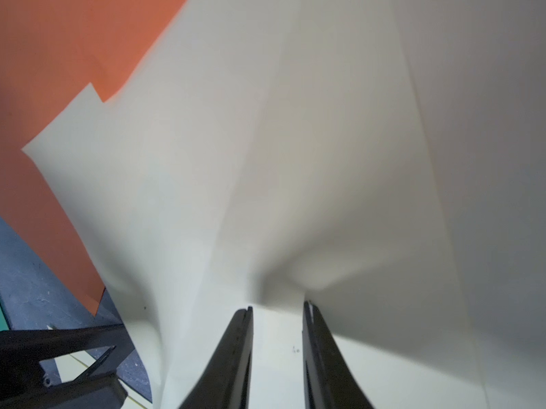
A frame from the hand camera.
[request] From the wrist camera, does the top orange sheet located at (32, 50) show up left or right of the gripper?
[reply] For the top orange sheet, it's left.
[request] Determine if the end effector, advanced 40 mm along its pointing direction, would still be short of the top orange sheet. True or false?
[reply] True
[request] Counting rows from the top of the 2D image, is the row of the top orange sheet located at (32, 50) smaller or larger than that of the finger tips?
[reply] The row number is smaller for the top orange sheet located at (32, 50).
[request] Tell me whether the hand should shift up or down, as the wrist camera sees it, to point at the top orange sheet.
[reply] It's up.
